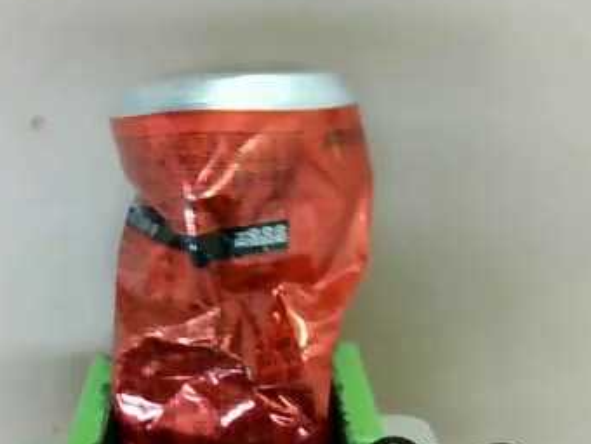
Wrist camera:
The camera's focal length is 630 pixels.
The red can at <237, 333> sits 11.6cm from the camera.
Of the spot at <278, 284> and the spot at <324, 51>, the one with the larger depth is the spot at <324, 51>.
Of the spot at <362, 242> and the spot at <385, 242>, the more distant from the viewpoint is the spot at <385, 242>.
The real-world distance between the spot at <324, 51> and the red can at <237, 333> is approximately 7.7cm.
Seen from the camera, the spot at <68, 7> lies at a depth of 14.7cm.
